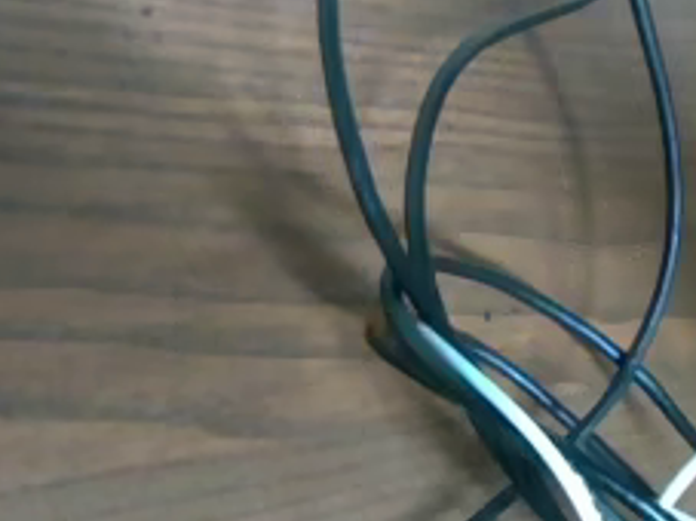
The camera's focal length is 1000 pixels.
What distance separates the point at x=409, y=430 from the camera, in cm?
26.5 cm
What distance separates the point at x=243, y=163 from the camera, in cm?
26.9 cm
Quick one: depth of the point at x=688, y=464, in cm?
30.1 cm
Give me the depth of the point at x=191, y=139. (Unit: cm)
26.4 cm
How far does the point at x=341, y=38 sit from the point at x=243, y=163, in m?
0.052 m
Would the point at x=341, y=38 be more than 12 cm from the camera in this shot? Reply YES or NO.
YES
